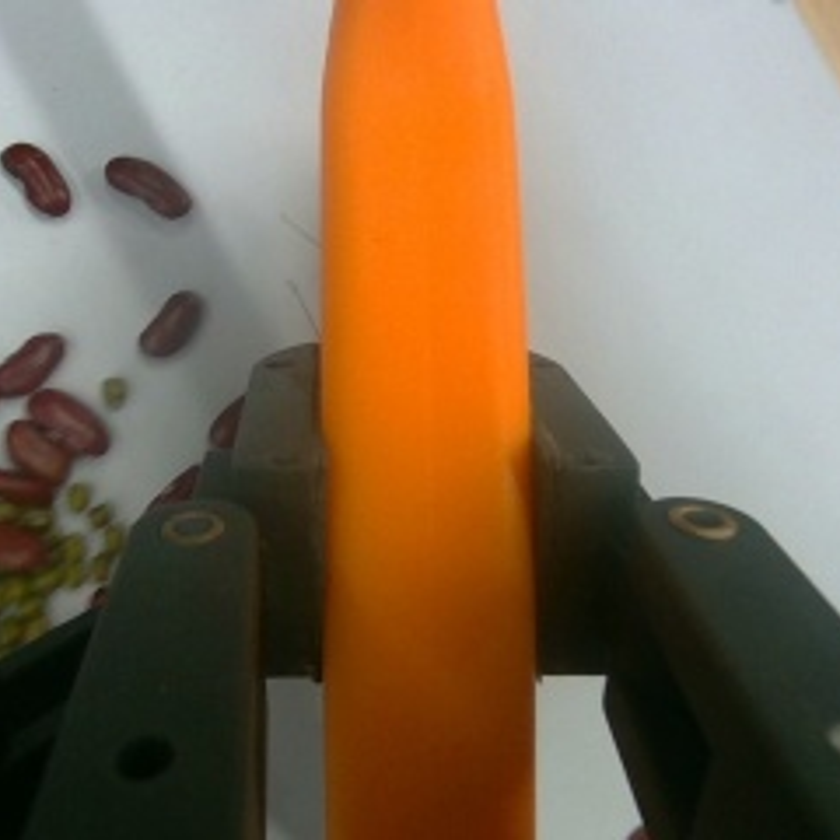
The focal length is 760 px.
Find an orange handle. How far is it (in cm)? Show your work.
Pixel: (425, 414)
Edge pixels: (323, 420), (526, 419)
Size in pixels = √((526 − 323)² + (420 − 419)²) = 203 px
True size ≈ 1.8 cm
Depth = focal length × true size / size in pixels = 760 × 1.8 / 203 = 6.7 cm
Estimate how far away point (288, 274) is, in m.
0.160
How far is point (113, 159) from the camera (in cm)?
15.0
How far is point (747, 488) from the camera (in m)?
0.190
